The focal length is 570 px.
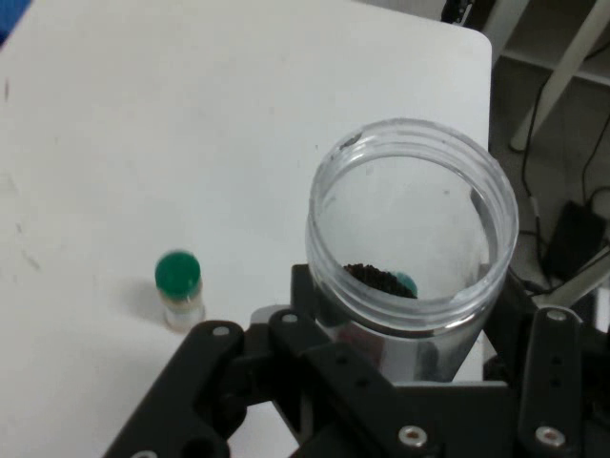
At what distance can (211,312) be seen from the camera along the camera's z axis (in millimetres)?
562

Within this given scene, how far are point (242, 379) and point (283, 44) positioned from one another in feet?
2.215

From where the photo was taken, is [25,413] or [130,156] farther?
[130,156]

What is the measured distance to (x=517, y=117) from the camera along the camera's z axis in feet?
4.833

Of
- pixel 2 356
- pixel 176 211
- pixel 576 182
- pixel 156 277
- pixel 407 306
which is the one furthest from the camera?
pixel 576 182

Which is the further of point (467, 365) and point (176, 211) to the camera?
point (176, 211)

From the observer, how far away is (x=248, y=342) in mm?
147

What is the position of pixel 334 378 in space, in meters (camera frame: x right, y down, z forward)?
(0.005, 0.029, 0.112)

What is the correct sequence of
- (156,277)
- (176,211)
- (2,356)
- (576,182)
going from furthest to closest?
(576,182), (176,211), (2,356), (156,277)

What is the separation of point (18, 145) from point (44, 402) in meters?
0.282

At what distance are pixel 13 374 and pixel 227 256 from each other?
218 mm

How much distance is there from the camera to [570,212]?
4.279 ft

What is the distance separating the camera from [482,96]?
74.8 cm

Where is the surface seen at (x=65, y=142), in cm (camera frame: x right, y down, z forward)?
(-26.3, -9.4, 63.7)

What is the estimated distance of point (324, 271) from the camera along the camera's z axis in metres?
0.165

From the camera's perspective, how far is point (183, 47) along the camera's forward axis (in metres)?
0.730

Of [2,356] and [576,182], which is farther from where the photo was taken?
[576,182]

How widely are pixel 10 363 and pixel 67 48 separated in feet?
1.271

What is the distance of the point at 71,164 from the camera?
0.624 m

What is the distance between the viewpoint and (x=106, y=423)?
1.650 feet

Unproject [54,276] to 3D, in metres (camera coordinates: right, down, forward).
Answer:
(-0.242, 0.046, 0.561)

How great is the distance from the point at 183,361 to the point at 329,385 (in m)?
0.036

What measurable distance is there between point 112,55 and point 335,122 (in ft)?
0.925
